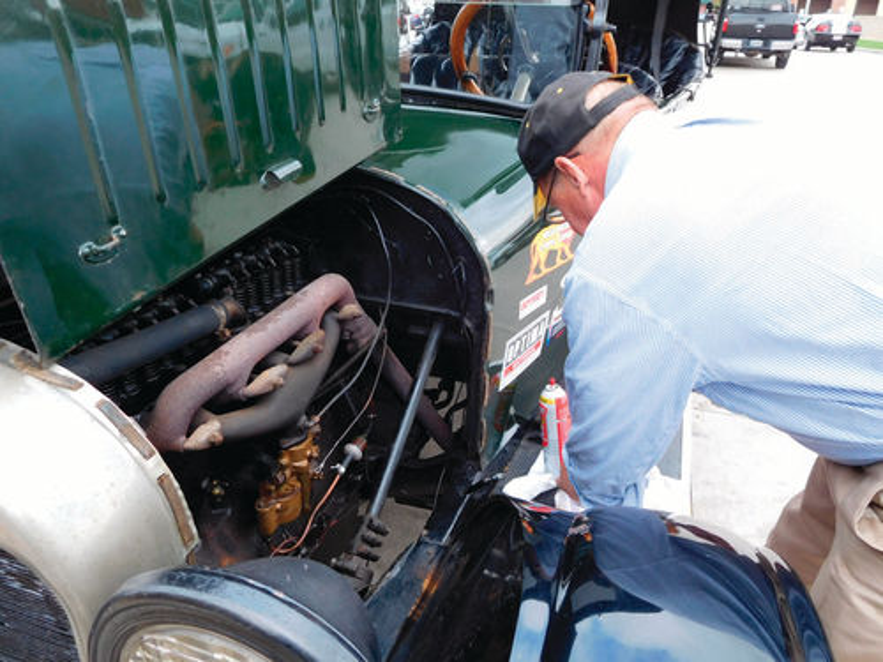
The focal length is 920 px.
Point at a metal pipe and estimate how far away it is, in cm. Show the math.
Pixel: (246, 357)
Edges: (147, 435), (347, 281)
Apparent size = √((347 - 147)² + (435 - 281)²) = 252 px
Real size ≈ 35.1 cm
Depth = focal length × real size / apparent size = 920 × 35.1 / 252 = 128.1 cm
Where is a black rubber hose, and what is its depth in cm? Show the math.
Pixel: (152, 341)
Edges: (75, 373), (241, 308)
Apparent size = √((241 - 75)² + (373 - 308)²) = 178 px
Real size ≈ 23.7 cm
Depth = focal length × real size / apparent size = 920 × 23.7 / 178 = 122.5 cm
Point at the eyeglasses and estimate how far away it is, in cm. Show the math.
Pixel: (543, 200)
Edges: (539, 219), (553, 166)
Apparent size = √((553 - 539)² + (219 - 166)²) = 55 px
Real size ≈ 10.3 cm
Depth = focal length × real size / apparent size = 920 × 10.3 / 55 = 172.3 cm
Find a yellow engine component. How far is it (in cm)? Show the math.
Pixel: (286, 488)
Edges: (264, 535), (315, 429)
Apparent size = √((315 - 264)² + (535 - 429)²) = 118 px
Real size ≈ 18.2 cm
Depth = focal length × real size / apparent size = 920 × 18.2 / 118 = 141.9 cm
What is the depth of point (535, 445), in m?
1.858
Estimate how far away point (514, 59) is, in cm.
238.6
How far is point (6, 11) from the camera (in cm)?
95.1
